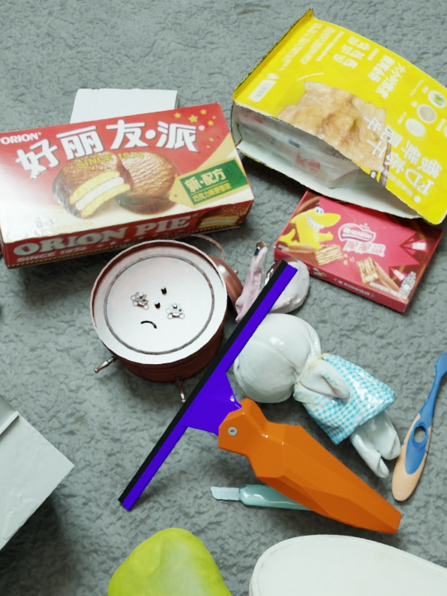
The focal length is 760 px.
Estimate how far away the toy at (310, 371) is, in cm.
63.7
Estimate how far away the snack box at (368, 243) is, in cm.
71.3
